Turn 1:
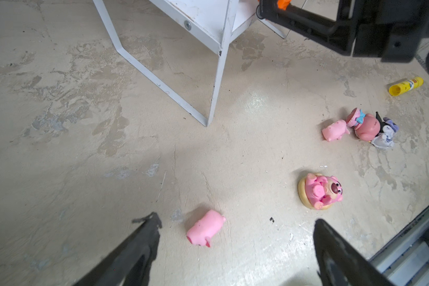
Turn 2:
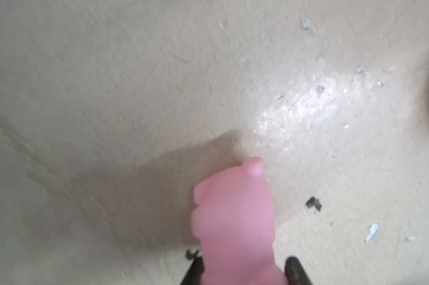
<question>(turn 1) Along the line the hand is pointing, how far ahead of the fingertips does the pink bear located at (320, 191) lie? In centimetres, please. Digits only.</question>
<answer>13.1</answer>
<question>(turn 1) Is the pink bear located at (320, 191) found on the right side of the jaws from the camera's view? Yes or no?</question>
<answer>Yes</answer>
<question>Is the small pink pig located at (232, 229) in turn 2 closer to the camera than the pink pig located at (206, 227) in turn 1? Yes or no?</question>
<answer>Yes</answer>
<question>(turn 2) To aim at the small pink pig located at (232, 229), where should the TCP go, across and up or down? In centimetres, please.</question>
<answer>0.4 left / 2.7 up</answer>
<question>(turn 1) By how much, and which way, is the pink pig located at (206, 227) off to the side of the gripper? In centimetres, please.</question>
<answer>3.5 left</answer>
